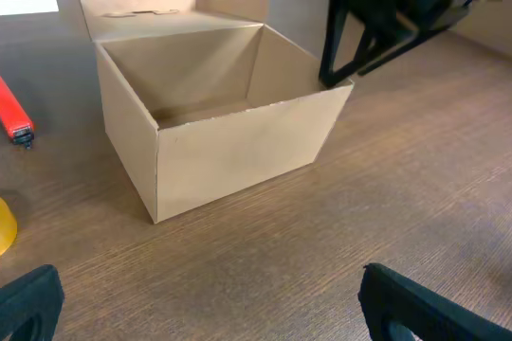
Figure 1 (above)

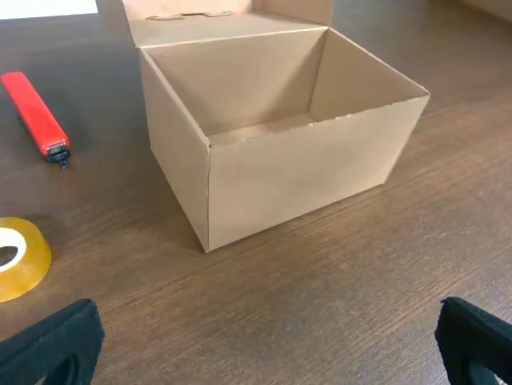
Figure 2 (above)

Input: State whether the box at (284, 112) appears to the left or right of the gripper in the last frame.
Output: right
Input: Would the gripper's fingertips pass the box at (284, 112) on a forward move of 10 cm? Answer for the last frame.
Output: No
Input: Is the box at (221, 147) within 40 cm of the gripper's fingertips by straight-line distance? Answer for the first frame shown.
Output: Yes
